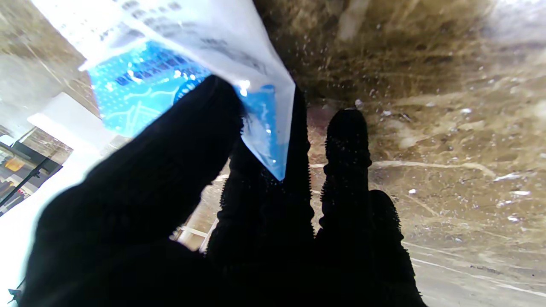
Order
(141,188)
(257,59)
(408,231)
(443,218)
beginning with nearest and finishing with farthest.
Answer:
(141,188) → (257,59) → (443,218) → (408,231)

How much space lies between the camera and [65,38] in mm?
134

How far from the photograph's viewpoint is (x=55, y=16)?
0.120m

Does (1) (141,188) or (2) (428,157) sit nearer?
(1) (141,188)

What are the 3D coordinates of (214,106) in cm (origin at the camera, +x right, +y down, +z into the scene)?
(-2.0, -1.7, 7.5)

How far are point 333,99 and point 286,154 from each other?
3.4cm

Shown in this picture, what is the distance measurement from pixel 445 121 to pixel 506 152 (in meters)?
0.028

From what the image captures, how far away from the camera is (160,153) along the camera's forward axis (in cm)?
6.3

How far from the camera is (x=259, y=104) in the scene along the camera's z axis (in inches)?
3.21

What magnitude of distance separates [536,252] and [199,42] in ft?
0.735

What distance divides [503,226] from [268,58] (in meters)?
0.162

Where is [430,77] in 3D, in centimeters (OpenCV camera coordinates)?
(5.2, -2.7, 7.8)

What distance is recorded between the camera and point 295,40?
8.5 cm

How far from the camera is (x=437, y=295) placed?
11.91 inches

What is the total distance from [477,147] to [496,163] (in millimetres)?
13

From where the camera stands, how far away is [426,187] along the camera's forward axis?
128 millimetres

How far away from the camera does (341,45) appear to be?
8.1cm

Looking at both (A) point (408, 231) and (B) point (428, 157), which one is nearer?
(B) point (428, 157)

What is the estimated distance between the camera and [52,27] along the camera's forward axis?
12.9 cm

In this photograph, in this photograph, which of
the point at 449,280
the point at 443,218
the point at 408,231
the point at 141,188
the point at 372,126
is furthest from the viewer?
the point at 449,280

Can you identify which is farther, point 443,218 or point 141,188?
point 443,218

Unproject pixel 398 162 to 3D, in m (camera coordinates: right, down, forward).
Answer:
(0.063, 0.003, 0.119)

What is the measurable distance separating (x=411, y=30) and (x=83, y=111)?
0.259 metres
